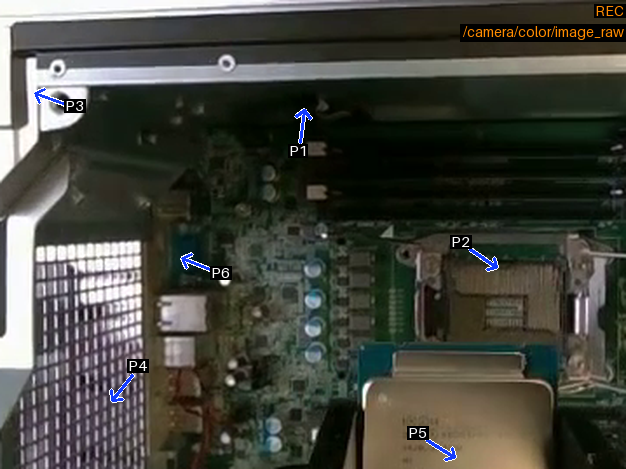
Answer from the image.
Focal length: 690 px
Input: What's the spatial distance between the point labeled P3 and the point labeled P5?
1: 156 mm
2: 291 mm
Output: 1
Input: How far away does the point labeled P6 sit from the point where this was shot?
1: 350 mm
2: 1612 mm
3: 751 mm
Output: 1
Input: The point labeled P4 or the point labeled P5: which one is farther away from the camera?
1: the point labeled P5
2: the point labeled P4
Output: 2
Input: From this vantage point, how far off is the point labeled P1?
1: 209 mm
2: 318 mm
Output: 2
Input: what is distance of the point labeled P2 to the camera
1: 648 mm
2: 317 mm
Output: 2
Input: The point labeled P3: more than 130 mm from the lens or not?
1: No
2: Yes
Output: 2
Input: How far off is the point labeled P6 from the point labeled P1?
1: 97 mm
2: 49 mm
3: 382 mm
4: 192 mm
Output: 1
